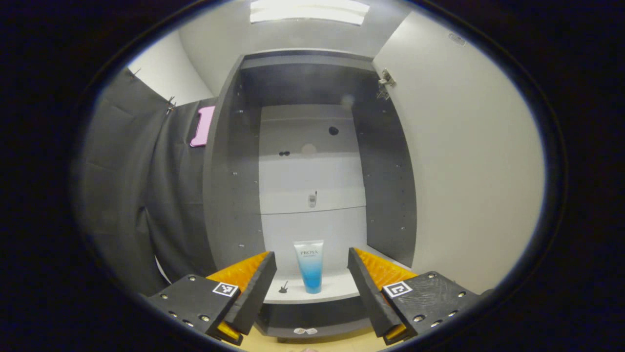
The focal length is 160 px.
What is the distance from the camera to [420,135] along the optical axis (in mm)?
239

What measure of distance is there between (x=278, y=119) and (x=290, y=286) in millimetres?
656

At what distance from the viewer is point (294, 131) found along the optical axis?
1.973ft

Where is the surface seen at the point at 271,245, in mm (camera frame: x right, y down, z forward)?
(-140, 275, 494)

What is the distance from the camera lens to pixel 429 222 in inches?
8.62

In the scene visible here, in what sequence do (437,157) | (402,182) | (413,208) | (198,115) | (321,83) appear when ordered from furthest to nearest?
(198,115)
(321,83)
(402,182)
(413,208)
(437,157)

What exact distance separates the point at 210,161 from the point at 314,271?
0.300m

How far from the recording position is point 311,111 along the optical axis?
0.631 metres

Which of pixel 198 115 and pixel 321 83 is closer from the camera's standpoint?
pixel 321 83

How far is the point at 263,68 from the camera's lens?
326 mm

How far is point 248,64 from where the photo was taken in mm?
309

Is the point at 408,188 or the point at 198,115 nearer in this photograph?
the point at 408,188

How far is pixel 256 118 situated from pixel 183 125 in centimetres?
87.9

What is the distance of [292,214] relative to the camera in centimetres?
52.8

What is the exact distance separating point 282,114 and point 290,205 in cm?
42.5

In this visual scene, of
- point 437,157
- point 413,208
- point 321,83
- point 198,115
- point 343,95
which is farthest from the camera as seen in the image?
point 198,115

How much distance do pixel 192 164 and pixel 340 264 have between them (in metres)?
1.023

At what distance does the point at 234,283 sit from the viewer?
3.02 inches

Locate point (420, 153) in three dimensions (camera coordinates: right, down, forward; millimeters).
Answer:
(214, -52, 246)

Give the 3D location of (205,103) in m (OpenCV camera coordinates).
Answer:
(-0.866, -0.685, 0.935)

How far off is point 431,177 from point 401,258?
24.5 centimetres

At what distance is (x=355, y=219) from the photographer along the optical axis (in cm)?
54.5
